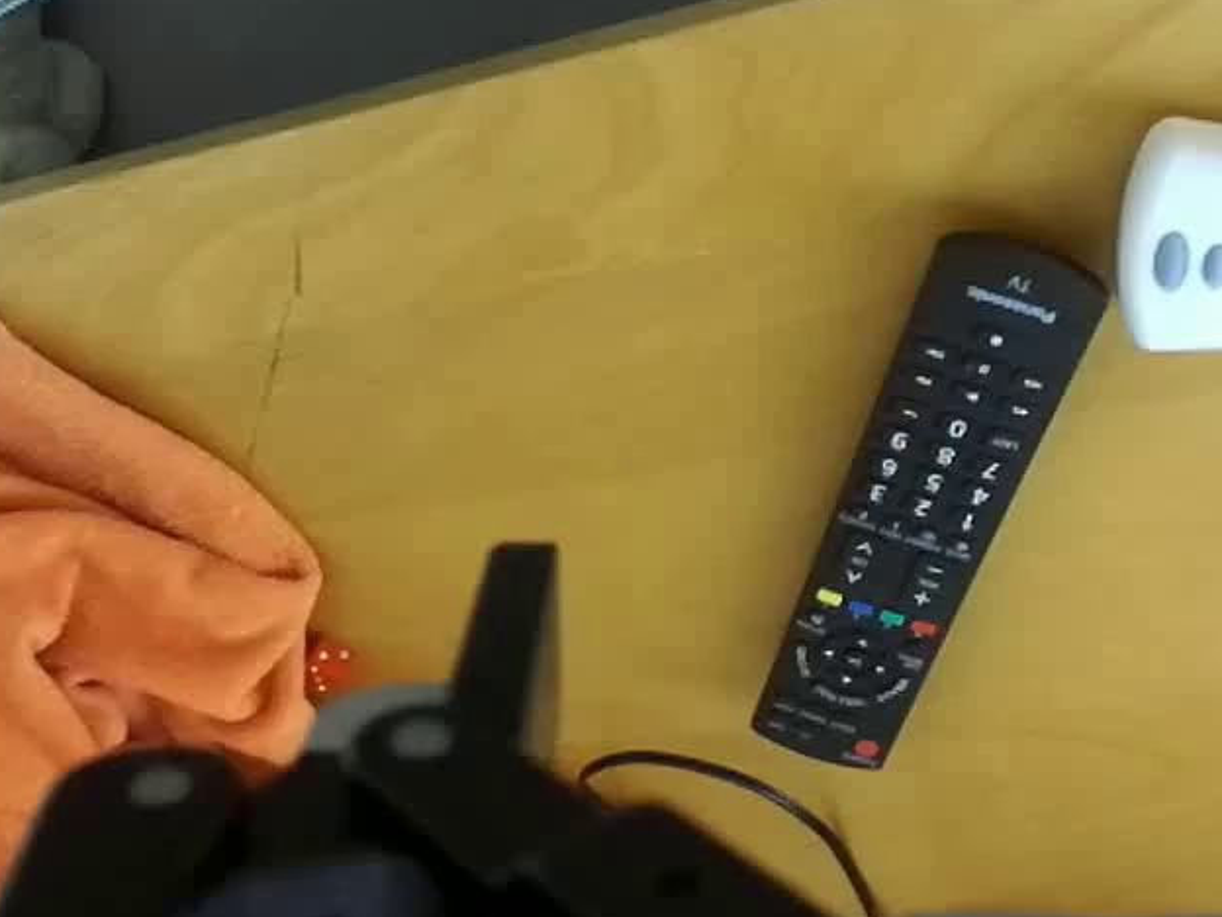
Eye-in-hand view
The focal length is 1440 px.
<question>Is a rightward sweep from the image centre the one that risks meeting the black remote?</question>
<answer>Yes</answer>
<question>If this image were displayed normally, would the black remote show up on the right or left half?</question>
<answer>Right</answer>
